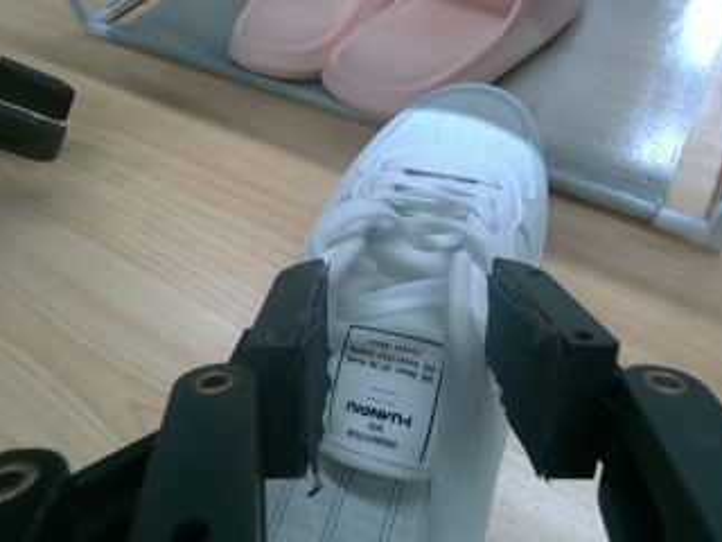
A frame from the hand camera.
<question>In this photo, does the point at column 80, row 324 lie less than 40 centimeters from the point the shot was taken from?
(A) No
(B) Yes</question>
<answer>(B)</answer>
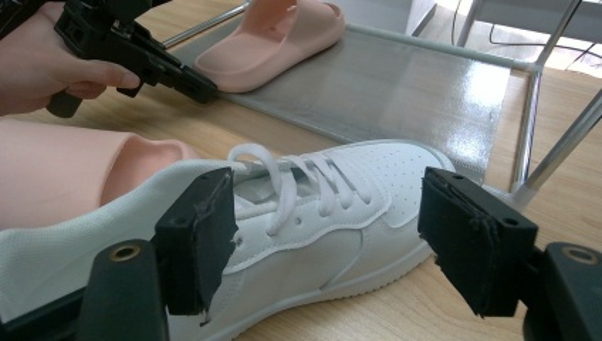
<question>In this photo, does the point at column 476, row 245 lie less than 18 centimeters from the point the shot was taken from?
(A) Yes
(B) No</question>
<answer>(A)</answer>
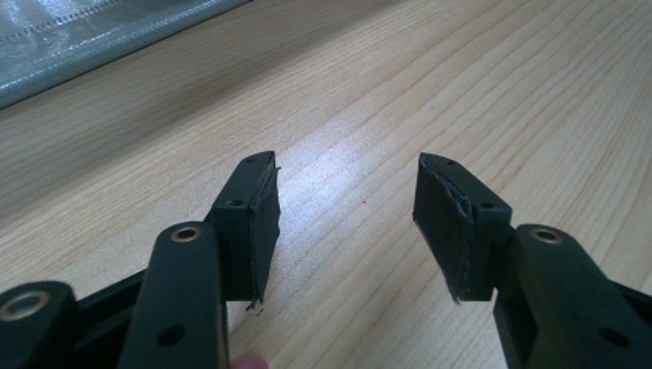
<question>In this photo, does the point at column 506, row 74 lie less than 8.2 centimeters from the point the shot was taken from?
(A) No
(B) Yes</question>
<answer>(A)</answer>
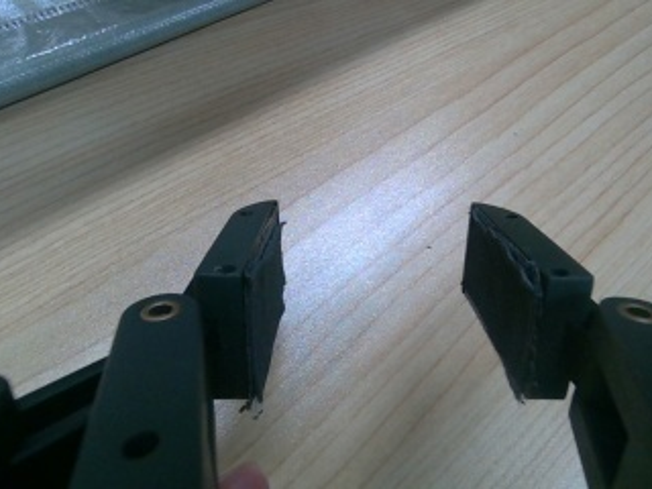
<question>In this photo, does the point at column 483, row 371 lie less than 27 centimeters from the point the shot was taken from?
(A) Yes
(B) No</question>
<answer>(A)</answer>
